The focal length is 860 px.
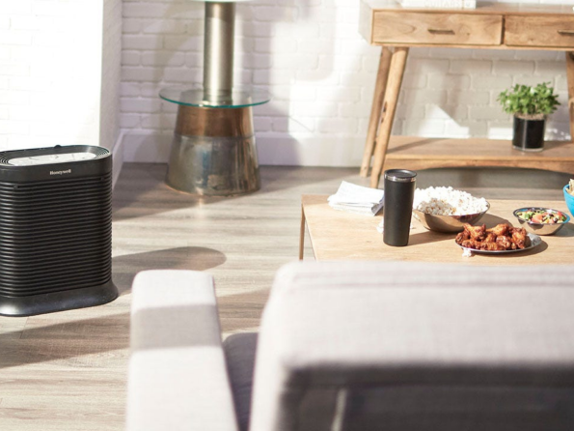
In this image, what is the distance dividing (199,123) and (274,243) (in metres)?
0.85

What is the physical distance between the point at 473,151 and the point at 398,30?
2.55ft

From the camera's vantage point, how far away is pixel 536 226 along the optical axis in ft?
7.80

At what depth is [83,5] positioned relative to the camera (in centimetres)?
346

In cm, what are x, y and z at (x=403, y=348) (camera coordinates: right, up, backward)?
(10, -12, -74)

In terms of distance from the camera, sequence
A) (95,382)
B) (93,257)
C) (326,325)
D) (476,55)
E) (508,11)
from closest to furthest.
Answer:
(326,325) → (95,382) → (93,257) → (508,11) → (476,55)

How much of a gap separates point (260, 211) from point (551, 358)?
3.08 meters

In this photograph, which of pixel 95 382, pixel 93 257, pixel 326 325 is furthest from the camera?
pixel 93 257

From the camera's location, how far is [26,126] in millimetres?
3545

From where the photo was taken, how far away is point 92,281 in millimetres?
2735

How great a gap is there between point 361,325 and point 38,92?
3036 millimetres

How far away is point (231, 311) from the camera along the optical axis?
274 centimetres

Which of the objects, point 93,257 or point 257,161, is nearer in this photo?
point 93,257

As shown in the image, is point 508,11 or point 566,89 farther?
point 566,89

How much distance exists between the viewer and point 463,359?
2.46ft

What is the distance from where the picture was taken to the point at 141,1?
4.40m

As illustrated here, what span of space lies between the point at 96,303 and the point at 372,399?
2073 mm

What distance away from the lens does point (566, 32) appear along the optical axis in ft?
12.6

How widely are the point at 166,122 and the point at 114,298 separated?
196cm

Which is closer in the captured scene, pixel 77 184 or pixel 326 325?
pixel 326 325

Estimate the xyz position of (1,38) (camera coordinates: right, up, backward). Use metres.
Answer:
(-1.14, 0.71, -3.45)

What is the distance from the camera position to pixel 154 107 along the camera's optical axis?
457 cm

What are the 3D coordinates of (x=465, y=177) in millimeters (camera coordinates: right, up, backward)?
(944, 202, -4514)
